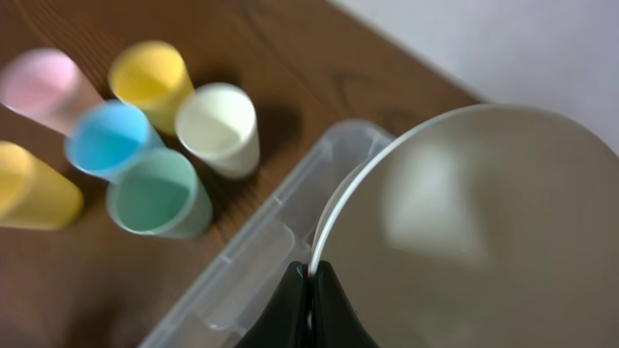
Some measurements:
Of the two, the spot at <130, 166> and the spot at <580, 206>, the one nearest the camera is the spot at <580, 206>.
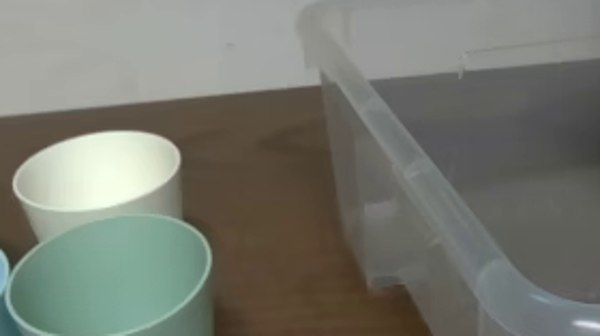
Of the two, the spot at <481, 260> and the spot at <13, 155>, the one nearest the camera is the spot at <481, 260>.
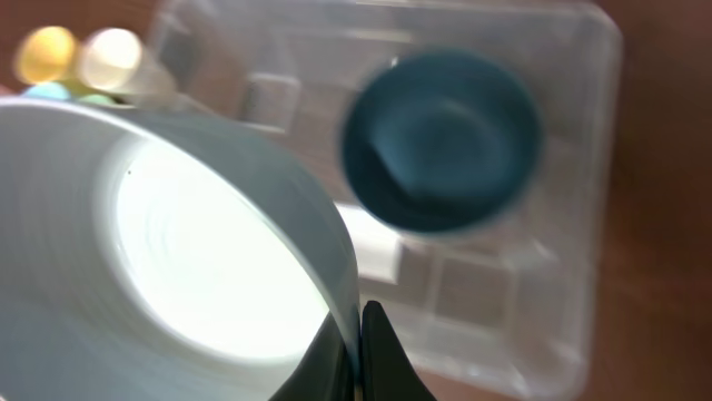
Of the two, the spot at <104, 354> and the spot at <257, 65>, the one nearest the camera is the spot at <104, 354>.
